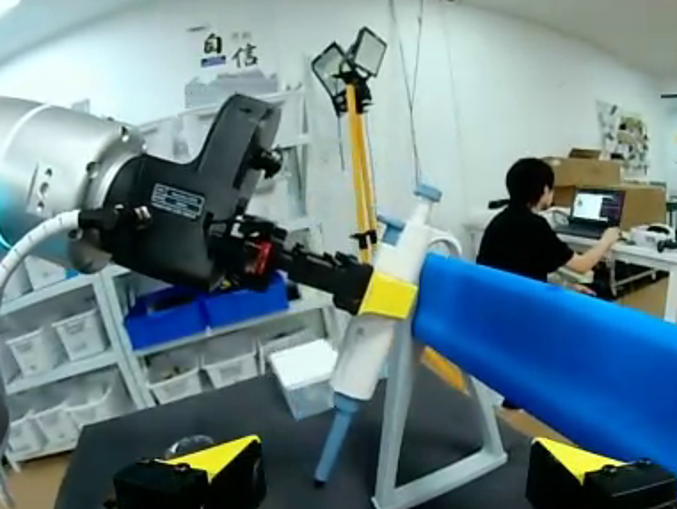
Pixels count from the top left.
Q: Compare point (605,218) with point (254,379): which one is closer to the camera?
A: point (254,379)
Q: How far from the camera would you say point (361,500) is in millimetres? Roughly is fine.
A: 351
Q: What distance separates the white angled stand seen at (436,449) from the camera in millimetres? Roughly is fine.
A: 412
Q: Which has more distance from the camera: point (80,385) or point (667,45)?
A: point (667,45)
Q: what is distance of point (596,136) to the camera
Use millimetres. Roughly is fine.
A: 3206
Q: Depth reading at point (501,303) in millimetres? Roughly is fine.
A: 199
